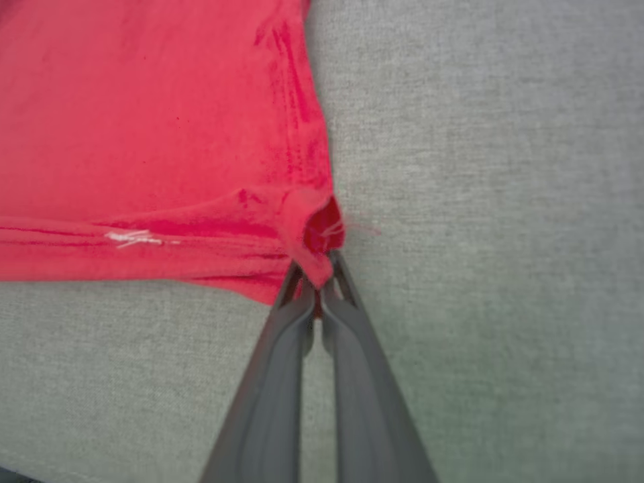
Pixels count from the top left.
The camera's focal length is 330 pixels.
<question>How far is the spot at pixel [241, 265] from me, looking through this camera (millimeters)? A rough figure will do.</question>
<answer>122 millimeters</answer>
<question>In this picture, how far from the camera is the spot at pixel [453, 137] (millimeters)? A rough figure will do.</question>
<answer>121 millimeters</answer>
<question>I need to know: is the spot at pixel [29, 98] over 360 millimeters from the camera?</question>
<answer>no</answer>
<question>distance from camera to the spot at pixel [316, 391] (millimeters)? A rough figure will do.</question>
<answer>111 millimeters</answer>
<question>Could you estimate how far the spot at pixel [72, 376] is from the camera (millimeters)? A rough figure will do.</question>
<answer>132 millimeters</answer>
<question>Estimate how far from the lens the spot at pixel [476, 151] is. [millimeters] A rough figure will do.</question>
<answer>118 millimeters</answer>
<question>Camera-to-spot at pixel [367, 197] range (millimeters)? A rough figure will do.</question>
<answer>122 millimeters</answer>
